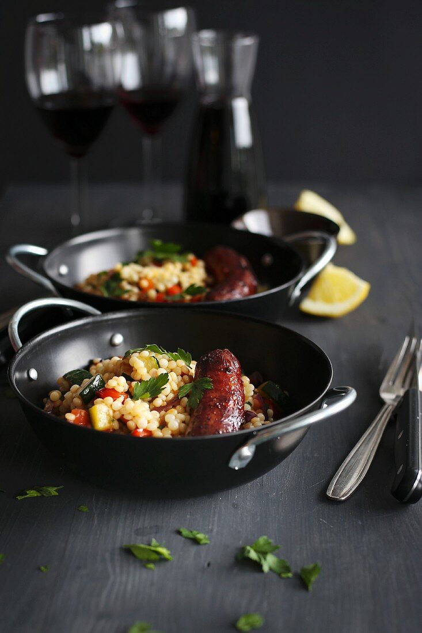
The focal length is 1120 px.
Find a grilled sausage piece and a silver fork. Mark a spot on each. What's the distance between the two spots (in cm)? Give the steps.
Grilled sausage piece: at (221, 395), depth ≈ 66.1 cm
Silver fork: at (379, 424), depth ≈ 74.0 cm
Offset in the image plane ≈ 10.8 cm
Depth offset = 74.0 - 66.1 = 7.9 cm
Distance = √(offset in the image plane² + depth offset²) = √(10.8² + 7.9²) = 13.4 cm
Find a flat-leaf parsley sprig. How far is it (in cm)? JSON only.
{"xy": [162, 350], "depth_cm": 71.6}
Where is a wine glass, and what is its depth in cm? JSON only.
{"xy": [74, 86], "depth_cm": 102.9}
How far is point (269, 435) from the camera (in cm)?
61.1
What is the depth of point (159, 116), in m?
1.12
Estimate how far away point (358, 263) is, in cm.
107.6
